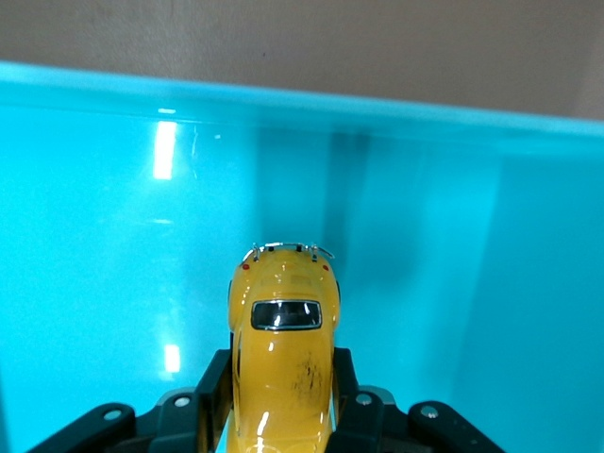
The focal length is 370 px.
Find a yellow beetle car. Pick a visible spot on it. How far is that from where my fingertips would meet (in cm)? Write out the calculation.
Where the fingertips would meet: at (281, 368), depth ≈ 16.4 cm
Yellow beetle car: at (284, 294), depth ≈ 14.3 cm
Forward = object depth − fingertip depth = 14.3 − 16.4 = -2.1 cm
Right of the fingertips ≈ 0.2 cm
Down from the fingertips ≈ -3.7 cm
Total distance = √(forward² + right² + down²) = √((-2.1)² + 0.2² + (-3.7)²) = 4.3 cm
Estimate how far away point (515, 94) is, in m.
0.208
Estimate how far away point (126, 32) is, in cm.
16.9
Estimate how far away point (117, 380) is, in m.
0.219
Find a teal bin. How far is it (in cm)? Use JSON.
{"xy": [458, 217], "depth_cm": 22.1}
